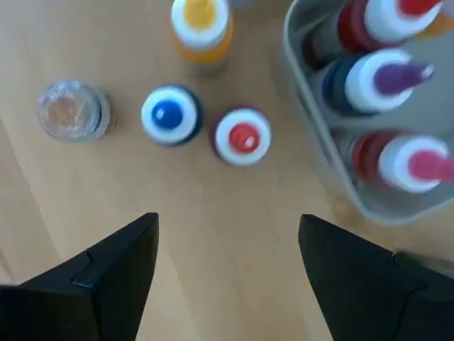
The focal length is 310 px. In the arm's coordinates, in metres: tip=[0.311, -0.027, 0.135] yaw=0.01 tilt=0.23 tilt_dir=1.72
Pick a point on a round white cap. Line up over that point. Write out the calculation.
Round white cap: at (244, 155)
Going straight down, the gripper lands at: (218, 175)
Error right in the picture ≈ 0.010 m
Error up in the picture ≈ 0.023 m
Picture right, in the arm's axes = (cos(yaw), sin(yaw)) = (cos(0.01), sin(0.01)) = (1.000, 0.010)
Picture up, in the arm's axes = (-sin(yaw), cos(yaw)) = (-0.010, 1.000)
Move = error right · picture right + error up · picture up = 0.010 · (1.000, 0.010) + 0.023 · (-0.010, 1.000) = (0.010, 0.023) m
Target = tip + move = (0.311, -0.027) + (0.010, 0.023) = (0.321, -0.004) m
Distance to move = √(0.010² + 0.023²) = 0.025 m
Lined up to begin with (within 0.02 m)? 0.025 ≥ 0.02, so no
